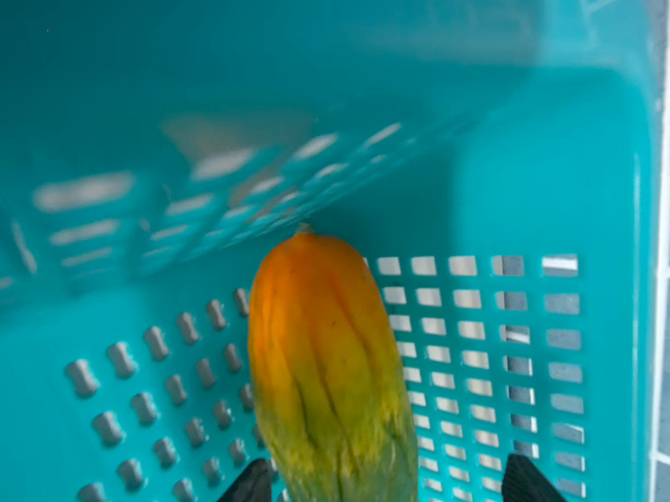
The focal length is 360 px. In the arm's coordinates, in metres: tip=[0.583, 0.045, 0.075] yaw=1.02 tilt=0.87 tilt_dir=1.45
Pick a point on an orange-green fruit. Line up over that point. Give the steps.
Orange-green fruit: at (327, 372)
Where the gripper would land: (349, 450)
Offset right in the picture ~ -0.005 m
Offset up in the picture ~ 0.023 m
Picture right, in the arm's axes = (cos(yaw), sin(yaw)) = (cos(1.02), sin(1.02)) = (0.523, 0.852)
Picture up, in the arm's axes = (-sin(yaw), cos(yaw)) = (-0.852, 0.523)
Move = offset right * picture right + offset up * picture up = -0.005 * (0.523, 0.852) + 0.023 * (-0.852, 0.523) = (-0.022, 0.008) m
Target = tip + move = (0.583, 0.045) + (-0.022, 0.008) = (0.561, 0.053) m
Distance to move = sqrt((-0.022)**2 + 0.008**2) = 0.023 m
Lined up to begin with (within 0.02 m)? 0.023 >= 0.02, so no
